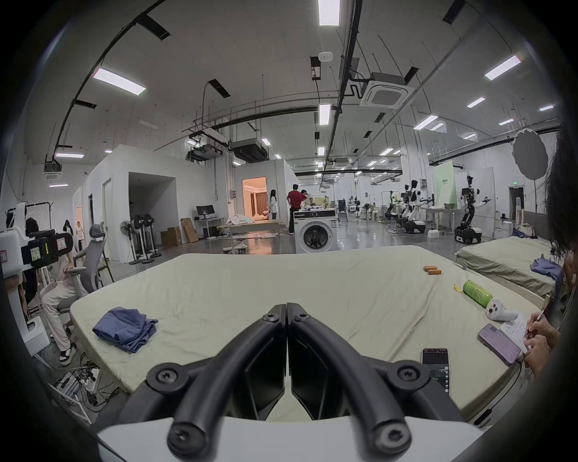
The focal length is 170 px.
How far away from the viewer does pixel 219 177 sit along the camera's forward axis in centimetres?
684.7

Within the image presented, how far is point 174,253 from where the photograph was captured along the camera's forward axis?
408.4 centimetres

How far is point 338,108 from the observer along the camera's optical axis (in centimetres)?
385.6

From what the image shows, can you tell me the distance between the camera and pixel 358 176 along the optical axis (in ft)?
25.541

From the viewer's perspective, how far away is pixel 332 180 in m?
8.276

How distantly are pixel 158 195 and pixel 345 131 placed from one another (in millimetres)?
9341

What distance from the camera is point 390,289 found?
0.583 m

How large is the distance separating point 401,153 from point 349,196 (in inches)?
131.21

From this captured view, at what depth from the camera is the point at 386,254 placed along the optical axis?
1022 millimetres

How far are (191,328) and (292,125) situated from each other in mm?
9317

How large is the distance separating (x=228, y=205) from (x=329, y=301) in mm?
7159

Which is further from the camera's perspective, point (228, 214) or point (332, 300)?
point (228, 214)

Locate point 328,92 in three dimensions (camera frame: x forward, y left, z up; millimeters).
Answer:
(4904, -1469, 5206)

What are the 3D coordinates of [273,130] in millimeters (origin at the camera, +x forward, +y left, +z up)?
(8188, 865, 5453)

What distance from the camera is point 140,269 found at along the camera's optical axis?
2724mm

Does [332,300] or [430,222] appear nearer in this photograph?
[332,300]

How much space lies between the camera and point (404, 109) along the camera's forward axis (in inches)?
205.13

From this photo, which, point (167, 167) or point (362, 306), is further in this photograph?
point (167, 167)

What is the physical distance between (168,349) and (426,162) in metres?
8.650

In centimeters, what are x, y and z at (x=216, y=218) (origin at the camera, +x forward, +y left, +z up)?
(645.9, 291.1, 51.8)

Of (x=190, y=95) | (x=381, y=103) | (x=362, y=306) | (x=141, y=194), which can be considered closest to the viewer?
(x=362, y=306)

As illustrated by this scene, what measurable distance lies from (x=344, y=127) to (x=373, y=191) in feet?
12.381

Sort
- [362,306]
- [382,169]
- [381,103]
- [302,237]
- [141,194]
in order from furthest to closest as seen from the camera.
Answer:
[382,169], [141,194], [381,103], [302,237], [362,306]
